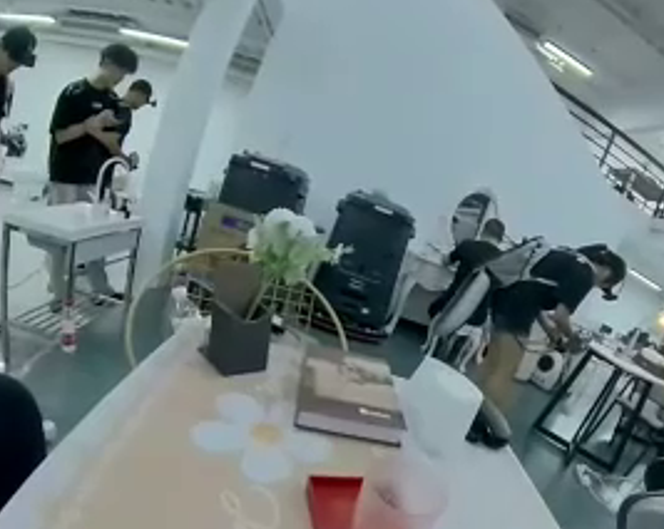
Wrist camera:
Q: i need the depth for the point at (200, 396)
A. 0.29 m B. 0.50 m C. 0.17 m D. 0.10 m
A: B
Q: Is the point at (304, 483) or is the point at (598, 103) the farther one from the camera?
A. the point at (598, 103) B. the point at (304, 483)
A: A
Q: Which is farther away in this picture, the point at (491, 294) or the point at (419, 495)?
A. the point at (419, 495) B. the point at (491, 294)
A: B
